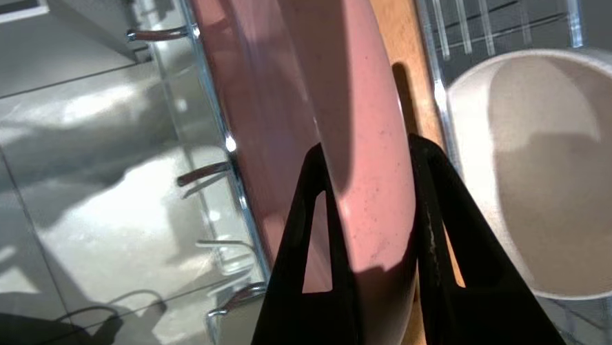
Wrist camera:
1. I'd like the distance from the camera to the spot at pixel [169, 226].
~29.7 in.
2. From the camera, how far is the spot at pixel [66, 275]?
~29.7 in.
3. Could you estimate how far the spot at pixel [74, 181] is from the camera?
~28.7 in.
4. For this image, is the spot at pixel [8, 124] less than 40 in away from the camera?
Yep.
